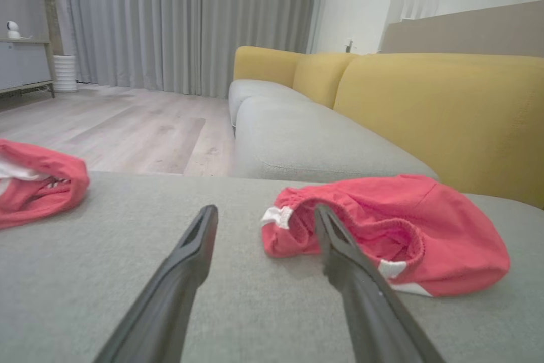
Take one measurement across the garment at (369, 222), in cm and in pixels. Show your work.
True size: about 23.7 cm
Endpoints: (277, 197), (509, 260)
Size in the image = sqrt((509 - 277)^2 + (260 - 197)^2) = 240 px
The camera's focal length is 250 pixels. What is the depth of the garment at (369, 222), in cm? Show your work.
Depth = focal length * true size / size in the image = 250 * 23.7 / 240 = 24.7 cm
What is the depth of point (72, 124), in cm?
166.8
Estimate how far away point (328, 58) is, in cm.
178.3
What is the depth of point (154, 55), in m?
3.160
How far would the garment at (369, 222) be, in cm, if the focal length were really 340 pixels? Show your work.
Depth = focal length * true size / size in the image = 340 * 23.7 / 240 = 33.6 cm
